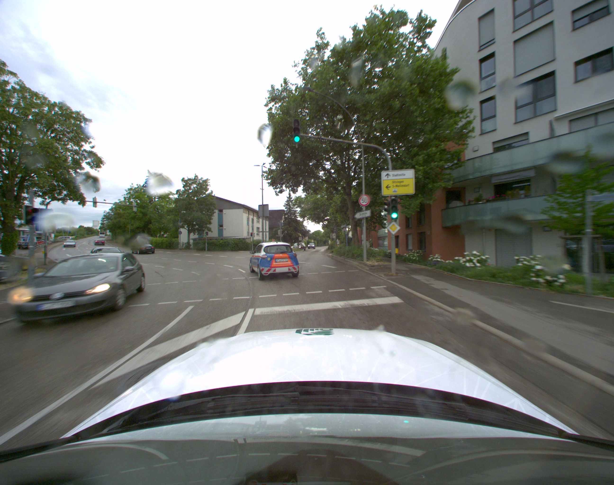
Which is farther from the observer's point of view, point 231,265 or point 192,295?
point 231,265

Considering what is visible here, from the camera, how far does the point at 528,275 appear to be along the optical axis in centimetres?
749

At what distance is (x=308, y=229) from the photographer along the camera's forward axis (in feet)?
217

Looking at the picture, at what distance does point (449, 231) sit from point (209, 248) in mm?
33031

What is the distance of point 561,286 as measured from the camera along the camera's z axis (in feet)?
20.8

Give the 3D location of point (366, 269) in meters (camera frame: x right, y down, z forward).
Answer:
(2.65, 1.35, 11.07)

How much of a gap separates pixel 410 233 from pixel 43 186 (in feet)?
110

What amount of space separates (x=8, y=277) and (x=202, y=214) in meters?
31.7

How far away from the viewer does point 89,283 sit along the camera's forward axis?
5.56 metres

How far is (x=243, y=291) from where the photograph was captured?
735 centimetres

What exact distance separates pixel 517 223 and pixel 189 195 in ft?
132

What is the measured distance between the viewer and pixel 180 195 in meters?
37.2

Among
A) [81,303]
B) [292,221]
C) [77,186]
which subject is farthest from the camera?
[292,221]

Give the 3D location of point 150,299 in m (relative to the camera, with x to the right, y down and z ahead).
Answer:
(-4.76, 1.71, 6.79)

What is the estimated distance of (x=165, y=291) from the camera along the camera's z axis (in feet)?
25.6

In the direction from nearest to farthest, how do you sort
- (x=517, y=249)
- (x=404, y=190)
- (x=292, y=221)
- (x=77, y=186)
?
(x=404, y=190)
(x=517, y=249)
(x=77, y=186)
(x=292, y=221)

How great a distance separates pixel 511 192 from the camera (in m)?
13.2

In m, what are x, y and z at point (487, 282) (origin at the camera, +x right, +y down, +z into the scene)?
(5.80, 1.33, 7.54)

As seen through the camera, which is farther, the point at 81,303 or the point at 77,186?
the point at 77,186

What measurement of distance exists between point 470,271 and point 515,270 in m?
1.77

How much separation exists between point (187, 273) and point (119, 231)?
80.2 meters

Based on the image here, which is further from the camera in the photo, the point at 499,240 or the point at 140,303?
the point at 499,240

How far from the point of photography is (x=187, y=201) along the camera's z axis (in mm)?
35990
